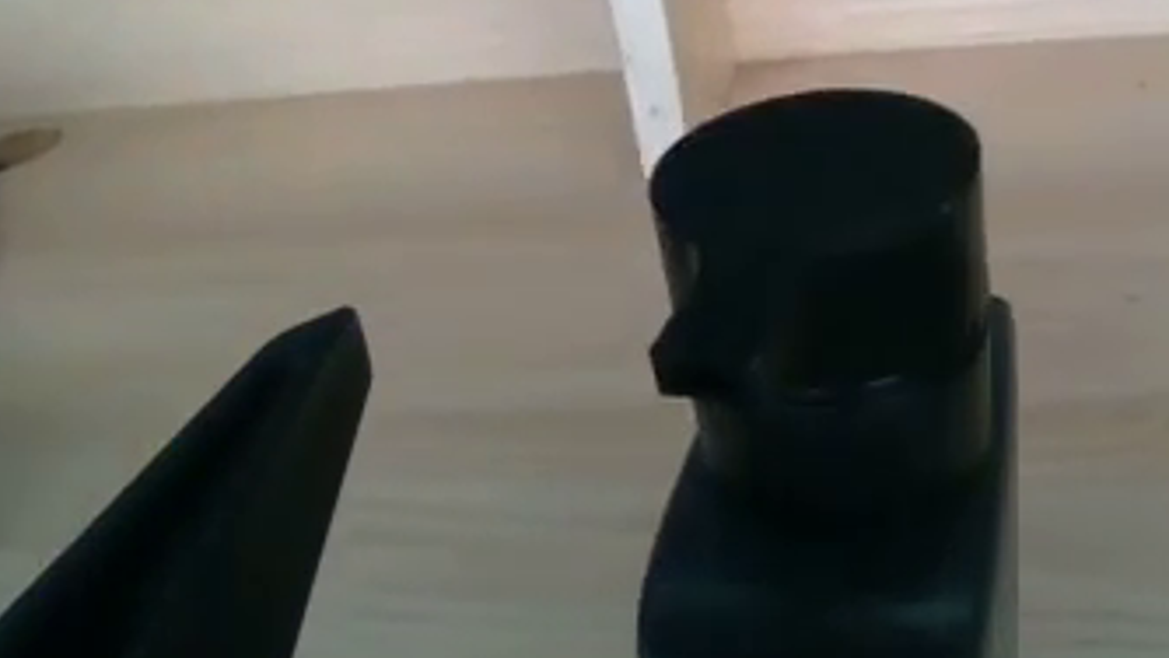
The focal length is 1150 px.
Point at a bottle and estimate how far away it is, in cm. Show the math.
Pixel: (824, 600)
Opposite edges: (663, 525), (1013, 525)
Span in the image = 1013 - 663 = 350 px
True span: about 3.7 cm
Depth = focal length * true span / span in the image = 1150 * 3.7 / 350 = 12.2 cm
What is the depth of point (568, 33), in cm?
46.7
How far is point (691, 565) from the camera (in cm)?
12.0
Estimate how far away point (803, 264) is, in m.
0.10
